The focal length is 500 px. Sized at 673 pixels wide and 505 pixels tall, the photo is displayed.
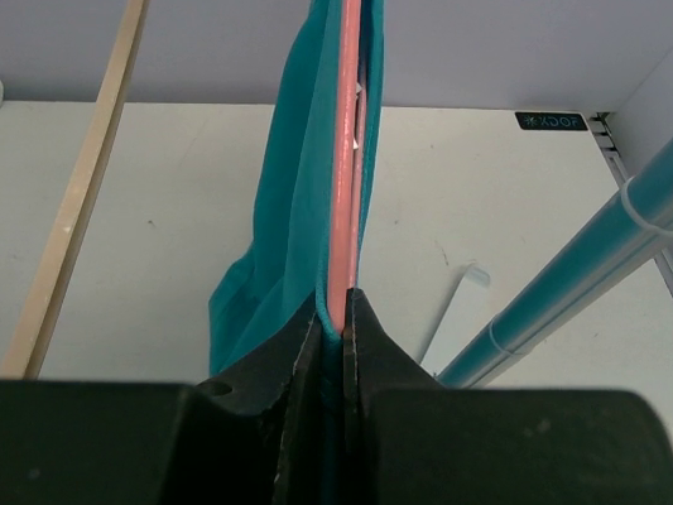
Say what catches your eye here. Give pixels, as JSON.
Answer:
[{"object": "thin pink hanger", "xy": [352, 125]}]

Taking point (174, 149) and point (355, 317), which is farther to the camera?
point (174, 149)

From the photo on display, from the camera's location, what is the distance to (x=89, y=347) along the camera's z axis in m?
0.452

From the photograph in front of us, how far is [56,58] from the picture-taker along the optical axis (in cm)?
54.8

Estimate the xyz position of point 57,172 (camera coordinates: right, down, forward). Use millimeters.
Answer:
(-296, -85, 534)

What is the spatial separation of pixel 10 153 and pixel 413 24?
18.16 inches

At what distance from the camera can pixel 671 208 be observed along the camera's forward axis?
128 millimetres

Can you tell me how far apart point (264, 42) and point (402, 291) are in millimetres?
317

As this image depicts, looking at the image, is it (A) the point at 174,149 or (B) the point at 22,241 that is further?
(A) the point at 174,149

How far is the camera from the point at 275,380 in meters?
0.080

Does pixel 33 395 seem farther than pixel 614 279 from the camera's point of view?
No

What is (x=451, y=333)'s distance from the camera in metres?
0.487

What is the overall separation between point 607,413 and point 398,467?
1.5 centimetres

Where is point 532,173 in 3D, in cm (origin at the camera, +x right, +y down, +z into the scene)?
(25.6, -10.3, 63.4)

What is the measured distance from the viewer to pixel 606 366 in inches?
20.30

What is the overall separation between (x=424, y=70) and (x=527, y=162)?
182 millimetres

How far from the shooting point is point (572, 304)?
180 millimetres

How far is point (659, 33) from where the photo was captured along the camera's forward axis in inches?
23.81
